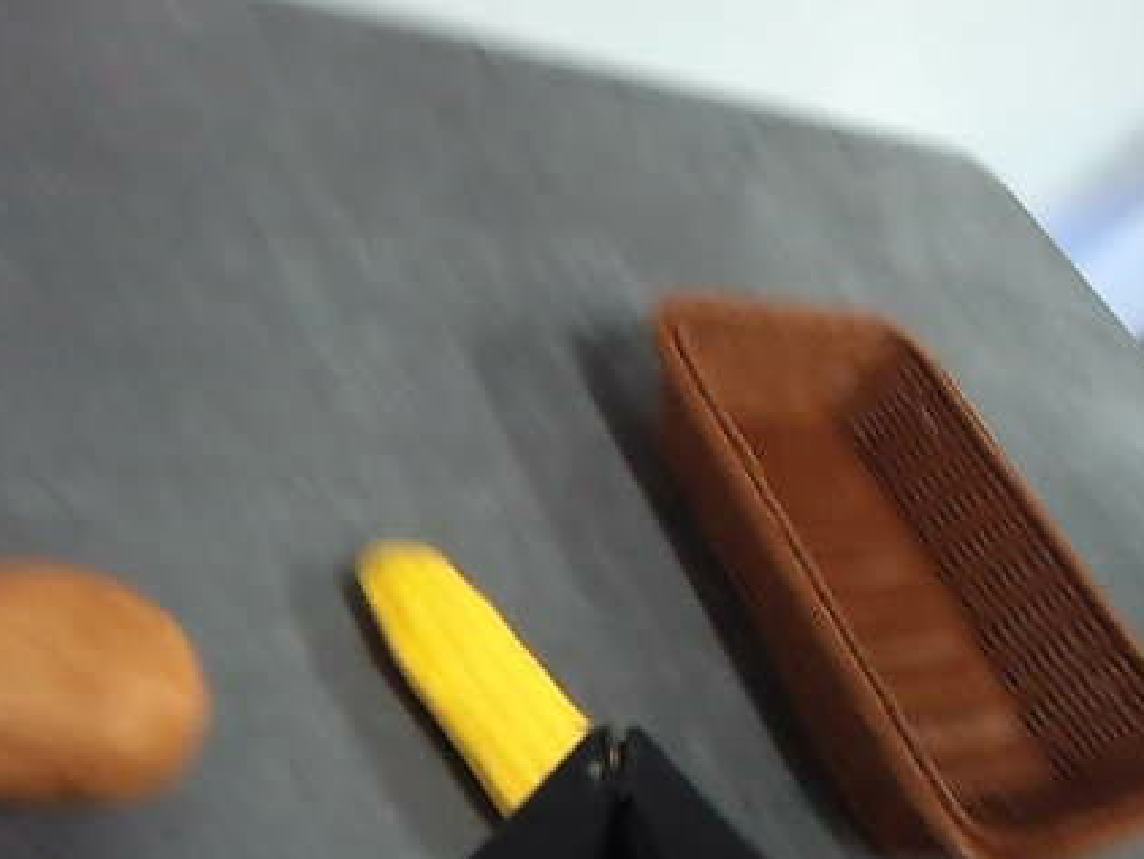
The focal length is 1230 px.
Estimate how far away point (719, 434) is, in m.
0.522
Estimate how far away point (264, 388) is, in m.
0.495
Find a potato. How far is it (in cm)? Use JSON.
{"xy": [6, 678], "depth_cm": 30.5}
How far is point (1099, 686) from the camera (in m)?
0.557
